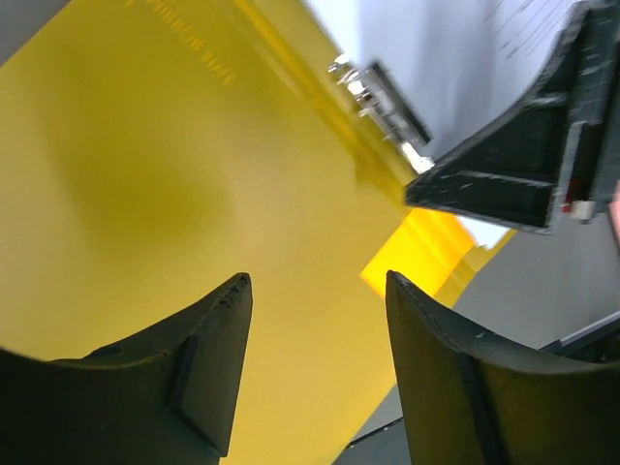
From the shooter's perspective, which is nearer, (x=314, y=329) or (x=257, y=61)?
(x=257, y=61)

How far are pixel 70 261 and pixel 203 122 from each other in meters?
0.101

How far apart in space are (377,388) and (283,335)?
10.2 centimetres

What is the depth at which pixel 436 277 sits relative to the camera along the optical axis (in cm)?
30.5

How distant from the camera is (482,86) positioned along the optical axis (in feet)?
0.904

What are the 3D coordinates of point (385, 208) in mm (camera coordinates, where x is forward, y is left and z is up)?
(268, -50, 17)

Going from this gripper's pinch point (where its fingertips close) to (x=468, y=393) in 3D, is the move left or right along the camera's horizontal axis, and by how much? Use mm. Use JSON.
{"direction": "right", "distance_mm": 26}

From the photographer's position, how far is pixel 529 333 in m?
0.382

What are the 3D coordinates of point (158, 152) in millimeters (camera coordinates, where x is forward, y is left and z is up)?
(198, 82, 42)

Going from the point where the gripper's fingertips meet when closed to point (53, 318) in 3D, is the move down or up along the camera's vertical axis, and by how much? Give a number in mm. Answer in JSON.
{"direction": "down", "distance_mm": 26}

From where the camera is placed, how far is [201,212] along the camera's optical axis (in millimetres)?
216

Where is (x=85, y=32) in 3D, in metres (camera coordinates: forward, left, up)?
(0.174, 0.107, 0.093)

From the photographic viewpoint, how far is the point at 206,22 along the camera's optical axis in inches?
7.64

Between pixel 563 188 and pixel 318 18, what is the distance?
0.158 metres

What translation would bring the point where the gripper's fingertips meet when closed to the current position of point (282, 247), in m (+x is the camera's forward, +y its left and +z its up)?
(0.095, 0.022, 0.010)

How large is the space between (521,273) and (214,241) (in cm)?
28.5

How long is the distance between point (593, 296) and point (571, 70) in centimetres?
34.6

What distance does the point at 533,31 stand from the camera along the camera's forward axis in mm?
280

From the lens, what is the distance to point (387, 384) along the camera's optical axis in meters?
0.309

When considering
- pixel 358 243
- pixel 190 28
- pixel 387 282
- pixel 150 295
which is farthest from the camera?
pixel 358 243

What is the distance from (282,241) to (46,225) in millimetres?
127

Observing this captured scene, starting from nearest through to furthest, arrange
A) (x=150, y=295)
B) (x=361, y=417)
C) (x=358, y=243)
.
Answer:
(x=150, y=295)
(x=358, y=243)
(x=361, y=417)

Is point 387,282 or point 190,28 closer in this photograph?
point 387,282

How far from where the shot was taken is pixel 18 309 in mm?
192

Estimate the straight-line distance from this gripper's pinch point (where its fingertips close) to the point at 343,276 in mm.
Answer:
120

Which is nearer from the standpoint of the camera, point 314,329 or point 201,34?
point 201,34

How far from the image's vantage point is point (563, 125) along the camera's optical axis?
0.173 metres
